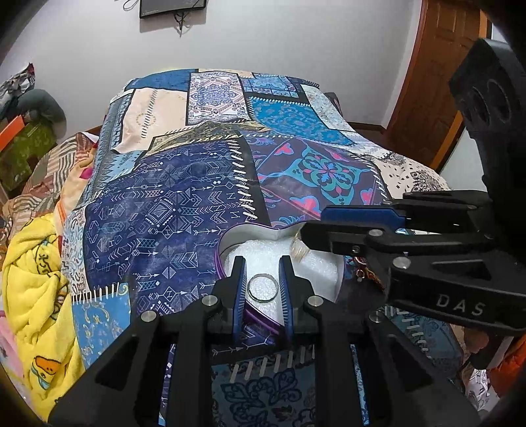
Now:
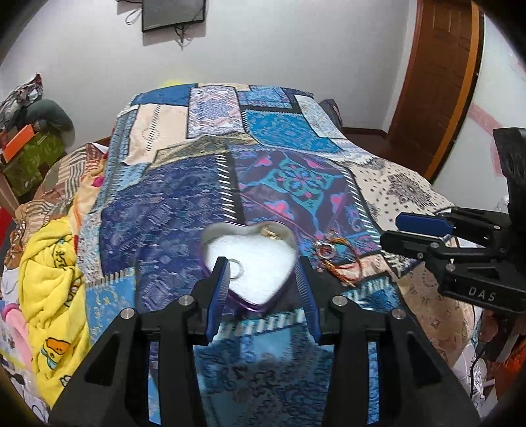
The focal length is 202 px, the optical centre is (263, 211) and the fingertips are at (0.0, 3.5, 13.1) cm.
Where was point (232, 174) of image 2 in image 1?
[248, 163]
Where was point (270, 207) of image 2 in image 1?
[297, 203]
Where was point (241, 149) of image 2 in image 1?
[255, 135]
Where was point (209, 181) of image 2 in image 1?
[220, 171]
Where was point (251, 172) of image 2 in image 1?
[270, 162]
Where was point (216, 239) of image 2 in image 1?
[237, 246]
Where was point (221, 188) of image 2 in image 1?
[236, 179]
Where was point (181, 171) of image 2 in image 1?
[185, 157]
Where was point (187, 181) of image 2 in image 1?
[193, 170]
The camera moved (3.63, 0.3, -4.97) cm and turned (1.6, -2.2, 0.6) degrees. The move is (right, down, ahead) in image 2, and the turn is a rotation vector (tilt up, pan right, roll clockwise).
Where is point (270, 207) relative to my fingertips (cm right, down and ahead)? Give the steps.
In image 1: (297, 203)
Lens distortion: small
Corrected for the turn = (297, 203) rotated by (-1.6, 2.2, -0.6) degrees = (305, 208)
Shift in x = 305 - 270 = 35 px
Pixels from centre = 305 - 263 = 42 px
Depth = (focal length * move right - pixels from centre * move ahead) / shift = (202 * 3.63 - 42 * (-4.97)) / 35 = (733.26 - (-208.74)) / 35 = 942 / 35 = 26.9 cm
Right of the camera = (x - centre x) * depth / focal length = (270 - 263) * 26.9 / 202 = 0.9 cm
Down from the camera = (y - centre y) * depth / focal length = (207 - 211) * 26.9 / 202 = -0.5 cm
From the fingertips = (right, down, depth) - fingertips = (0.9, -0.5, 26.9) - (0.0, 3.5, 13.1) = (0.9, -4.0, 13.8) cm
Is that point where the fingertips would close? no
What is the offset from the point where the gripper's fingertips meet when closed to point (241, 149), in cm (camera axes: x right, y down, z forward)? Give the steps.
In image 1: (255, 135)
Lens distortion: small
Corrected for the turn = (255, 135) rotated by (-1.6, 2.2, -0.6) degrees = (262, 141)
Shift in x = 262 - 241 = 21 px
Pixels from centre = 262 - 263 = -1 px
Depth = (focal length * move right - pixels from centre * move ahead) / shift = (202 * 3.63 - (-1) * (-4.97)) / 21 = (733.26 - 4.97) / 21 = 728.29 / 21 = 34.7 cm
Right of the camera ~ -3.9 cm
Down from the camera ~ -11.1 cm
From the fingertips = (right, down, depth) - fingertips = (-3.9, -11.1, 34.7) - (0.0, 3.5, 13.1) = (-3.9, -14.6, 21.6) cm
Is that point where the fingertips would close? no
